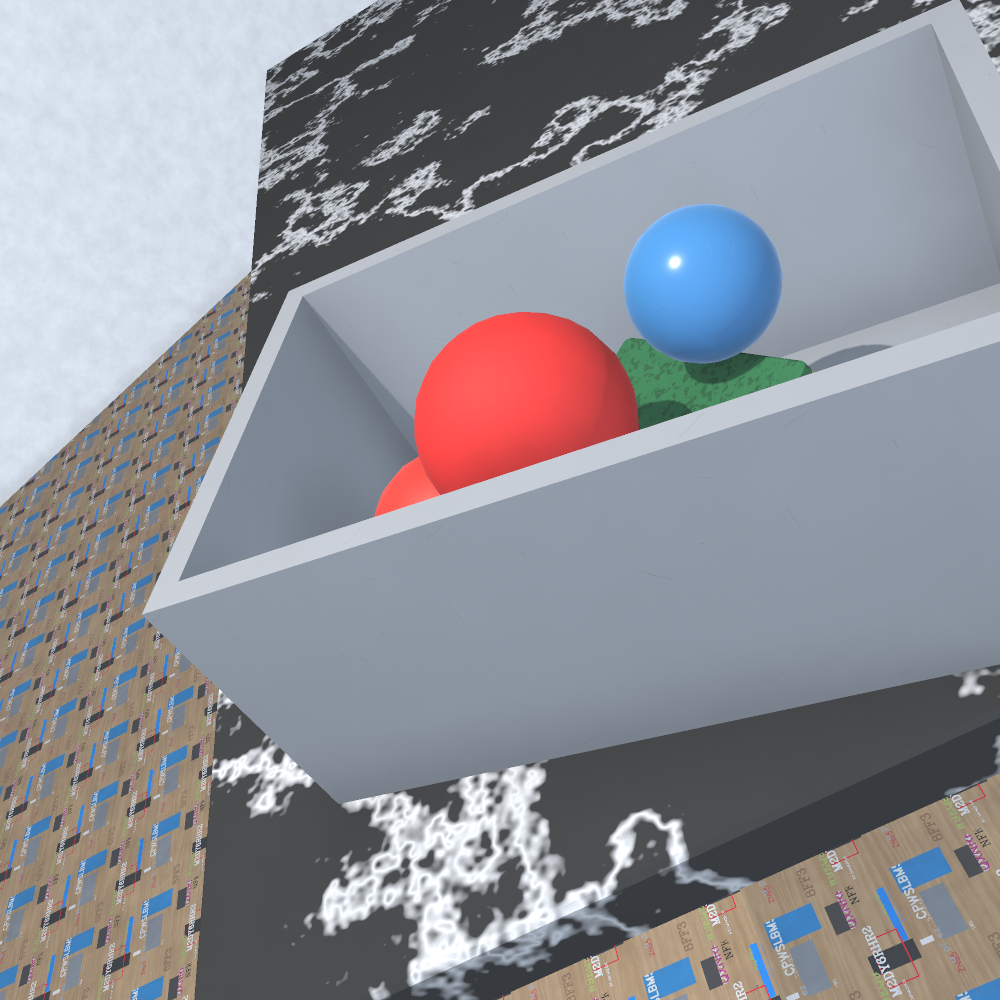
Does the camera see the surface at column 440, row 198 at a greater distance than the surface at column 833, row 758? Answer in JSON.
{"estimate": true}
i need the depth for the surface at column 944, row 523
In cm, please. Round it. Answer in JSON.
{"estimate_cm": 31}
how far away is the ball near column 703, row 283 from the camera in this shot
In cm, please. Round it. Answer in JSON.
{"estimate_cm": 38}
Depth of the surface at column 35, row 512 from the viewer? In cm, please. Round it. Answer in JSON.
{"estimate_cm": 328}
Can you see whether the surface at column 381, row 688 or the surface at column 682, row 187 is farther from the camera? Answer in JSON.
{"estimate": "surface at column 682, row 187"}
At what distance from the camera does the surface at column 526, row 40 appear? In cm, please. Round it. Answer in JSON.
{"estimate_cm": 102}
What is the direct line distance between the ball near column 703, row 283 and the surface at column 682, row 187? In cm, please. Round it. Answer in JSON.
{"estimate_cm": 9}
